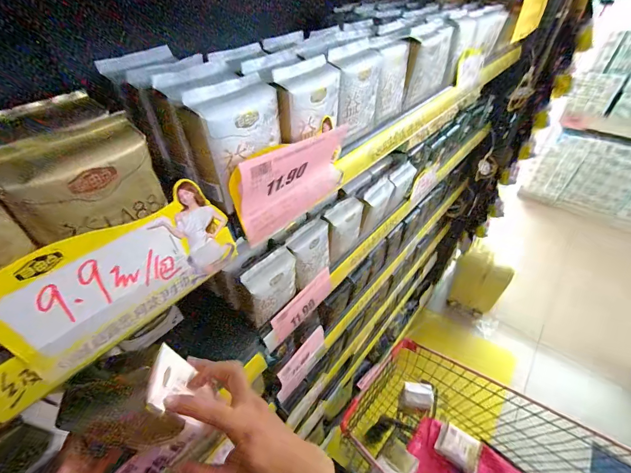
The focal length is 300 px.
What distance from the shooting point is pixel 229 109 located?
27.3cm

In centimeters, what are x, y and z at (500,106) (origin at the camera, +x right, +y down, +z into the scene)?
(60.9, -42.8, 98.2)

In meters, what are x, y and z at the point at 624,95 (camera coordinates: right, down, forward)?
(1.820, -0.831, 1.754)

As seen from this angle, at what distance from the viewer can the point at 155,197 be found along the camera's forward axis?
0.802 ft

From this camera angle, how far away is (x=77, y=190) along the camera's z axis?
198mm

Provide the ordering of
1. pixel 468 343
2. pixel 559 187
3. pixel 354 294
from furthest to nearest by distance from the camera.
1. pixel 559 187
2. pixel 468 343
3. pixel 354 294

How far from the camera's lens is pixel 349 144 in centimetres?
43.4

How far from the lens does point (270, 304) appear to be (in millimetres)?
468

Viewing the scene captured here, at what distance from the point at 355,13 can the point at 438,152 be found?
37.6cm

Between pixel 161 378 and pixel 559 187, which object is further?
pixel 559 187

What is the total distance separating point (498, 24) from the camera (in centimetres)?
69.6

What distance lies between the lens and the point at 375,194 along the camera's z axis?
1.909 ft

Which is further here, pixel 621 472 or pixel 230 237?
pixel 621 472

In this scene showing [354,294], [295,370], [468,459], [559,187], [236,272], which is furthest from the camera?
[559,187]

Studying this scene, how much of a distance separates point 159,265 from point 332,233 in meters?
0.32

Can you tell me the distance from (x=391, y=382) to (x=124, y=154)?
3.640 ft

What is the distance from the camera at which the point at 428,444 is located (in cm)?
93.8

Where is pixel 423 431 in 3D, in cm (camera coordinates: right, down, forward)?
(34.6, 62.5, 95.6)

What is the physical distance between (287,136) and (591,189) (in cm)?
271.1

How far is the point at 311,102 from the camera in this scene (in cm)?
33.1

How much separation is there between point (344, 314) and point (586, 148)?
2251 millimetres

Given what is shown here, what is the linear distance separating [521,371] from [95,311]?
201.2 centimetres

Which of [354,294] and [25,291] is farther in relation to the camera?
[354,294]
